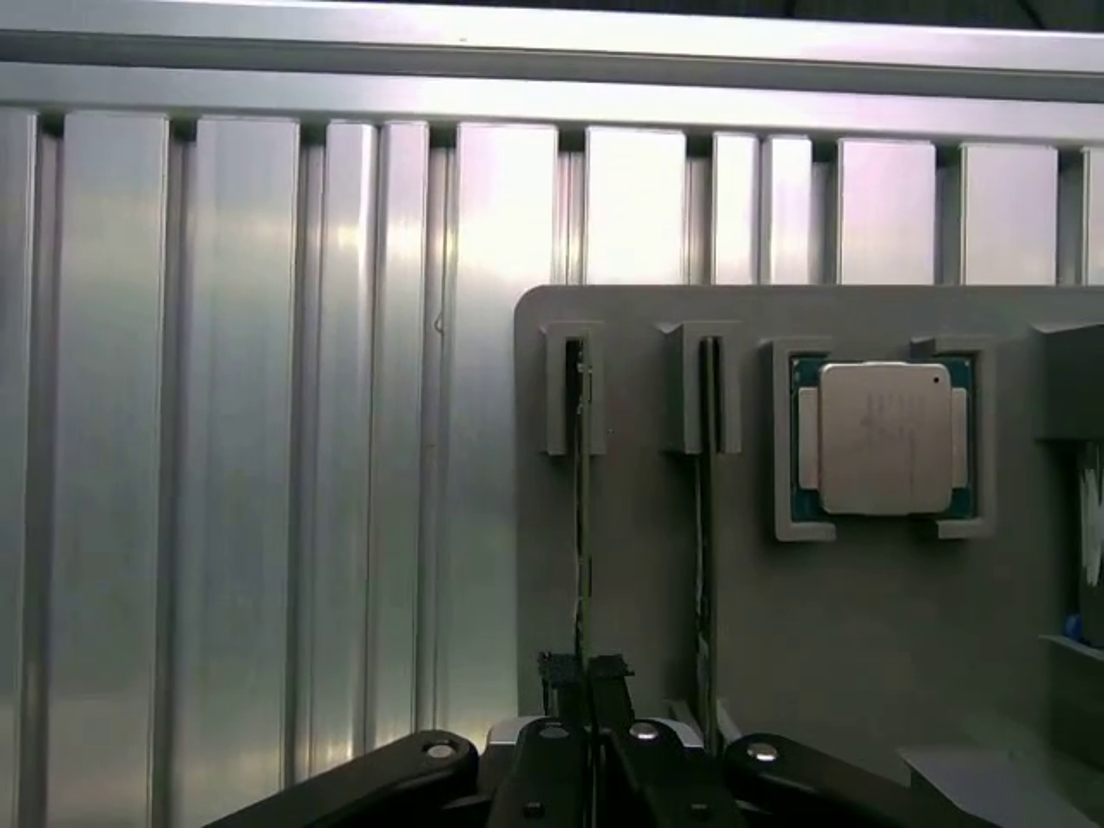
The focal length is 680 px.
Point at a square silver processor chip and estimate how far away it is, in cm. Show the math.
Pixel: (887, 447)
Edges: (885, 363), (885, 514)
Size in the image = 514 − 363 = 151 px
True size ≈ 4.3 cm
Distance = focal length × true size / size in the image = 680 × 4.3 / 151 = 19.4 cm
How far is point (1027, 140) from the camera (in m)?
0.215
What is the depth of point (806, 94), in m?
0.213
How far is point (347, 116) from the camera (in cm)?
20.9
